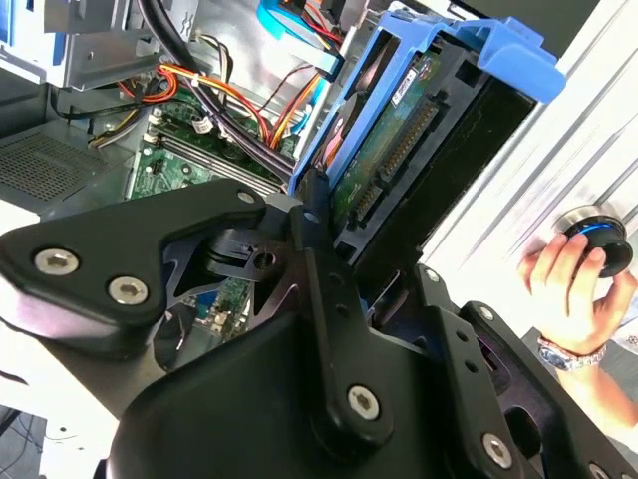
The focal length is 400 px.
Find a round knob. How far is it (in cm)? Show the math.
Pixel: (596, 222)
Endpoints: (574, 210), (627, 266)
Apparent span = √((627 - 574)² + (266 - 210)²) = 77 px
Physical span ≈ 7.4 cm
Depth = focal length × physical span / apparent span = 400 × 7.4 / 77 = 38.4 cm
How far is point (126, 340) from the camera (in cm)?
6.5
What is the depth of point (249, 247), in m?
0.113
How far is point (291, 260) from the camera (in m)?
0.103
